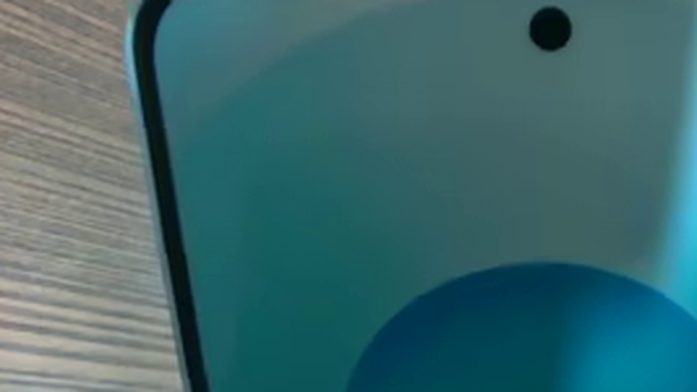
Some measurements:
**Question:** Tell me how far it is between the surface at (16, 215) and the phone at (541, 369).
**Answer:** 16.3 centimeters

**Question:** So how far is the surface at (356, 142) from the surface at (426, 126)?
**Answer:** 0.6 centimeters

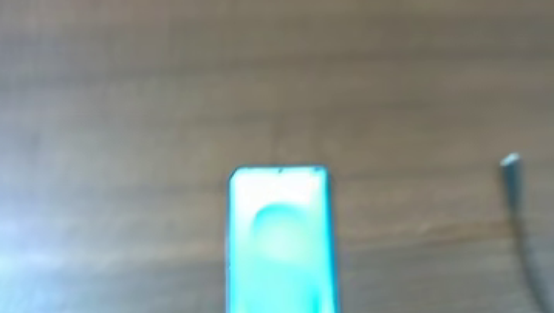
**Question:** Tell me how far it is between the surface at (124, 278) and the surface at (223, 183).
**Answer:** 9.0 centimeters

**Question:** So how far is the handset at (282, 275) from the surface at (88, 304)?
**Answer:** 12.4 centimeters

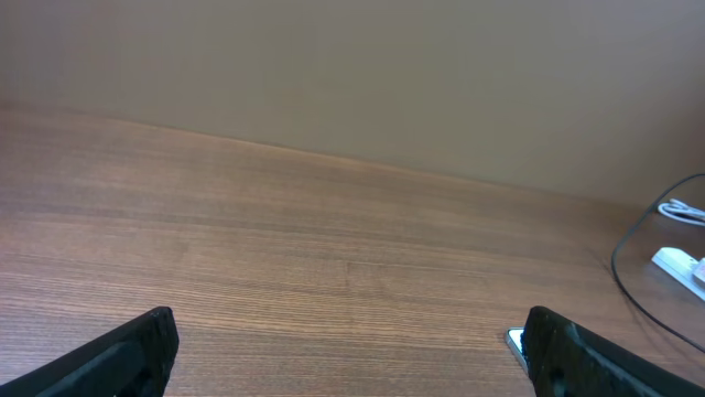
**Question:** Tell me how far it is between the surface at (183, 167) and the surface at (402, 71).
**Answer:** 35.7 centimeters

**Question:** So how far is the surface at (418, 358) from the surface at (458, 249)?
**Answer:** 19.5 centimeters

